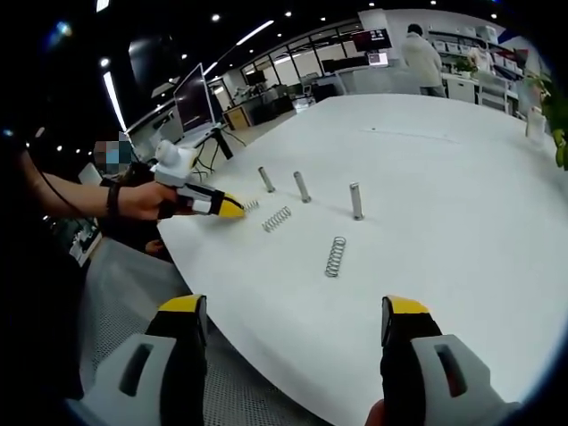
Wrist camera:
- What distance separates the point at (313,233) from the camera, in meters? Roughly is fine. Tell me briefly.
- The point at (313,233) appears at a camera distance of 0.27 m.
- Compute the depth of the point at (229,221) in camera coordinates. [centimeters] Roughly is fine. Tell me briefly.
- The point at (229,221) is at a depth of 38 cm.
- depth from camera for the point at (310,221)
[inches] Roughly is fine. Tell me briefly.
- The depth of the point at (310,221) is 12 in.
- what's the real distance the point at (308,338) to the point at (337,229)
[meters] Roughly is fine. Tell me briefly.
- The straight-line distance between the point at (308,338) and the point at (337,229) is 0.15 m.
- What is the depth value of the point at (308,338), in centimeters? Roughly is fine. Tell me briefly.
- The camera sees the point at (308,338) at a depth of 17 cm.
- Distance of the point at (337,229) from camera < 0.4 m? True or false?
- True
